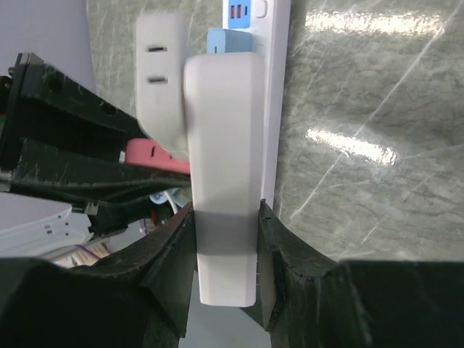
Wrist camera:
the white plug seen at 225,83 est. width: 30 millimeters.
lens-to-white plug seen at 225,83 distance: 104 millimeters.
